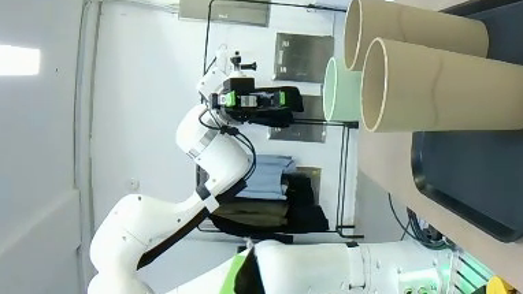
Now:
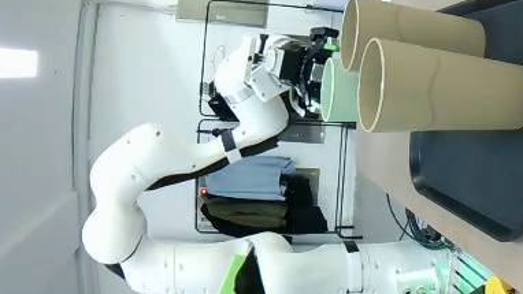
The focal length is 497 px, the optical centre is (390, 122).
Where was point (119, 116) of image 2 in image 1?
[121, 115]
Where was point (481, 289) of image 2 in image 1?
[482, 289]
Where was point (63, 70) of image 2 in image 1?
[65, 68]
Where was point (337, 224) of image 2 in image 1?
[338, 224]
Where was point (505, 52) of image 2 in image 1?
[508, 53]
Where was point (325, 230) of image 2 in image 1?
[326, 229]
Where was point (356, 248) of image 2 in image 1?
[357, 247]
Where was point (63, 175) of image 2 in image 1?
[64, 173]
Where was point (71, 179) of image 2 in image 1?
[73, 177]
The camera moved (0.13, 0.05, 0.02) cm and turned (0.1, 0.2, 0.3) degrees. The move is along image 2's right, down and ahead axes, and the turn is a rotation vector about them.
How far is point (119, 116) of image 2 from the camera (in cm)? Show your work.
In image 1: (121, 115)
Lens distortion: too large to triangulate
Depth ≈ 381.3 cm
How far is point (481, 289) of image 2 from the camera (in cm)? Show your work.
In image 1: (482, 289)
Lens distortion: too large to triangulate
Depth ≈ 80.7 cm
